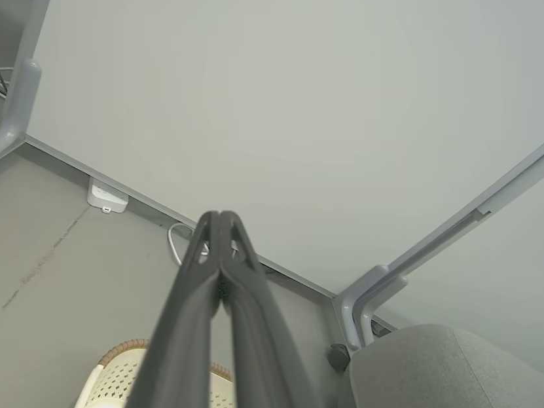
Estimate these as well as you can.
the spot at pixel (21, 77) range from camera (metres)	0.555
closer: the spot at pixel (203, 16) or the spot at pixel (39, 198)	spot at pixel (203, 16)
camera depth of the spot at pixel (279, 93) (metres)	0.629
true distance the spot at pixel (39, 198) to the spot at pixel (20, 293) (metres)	0.239
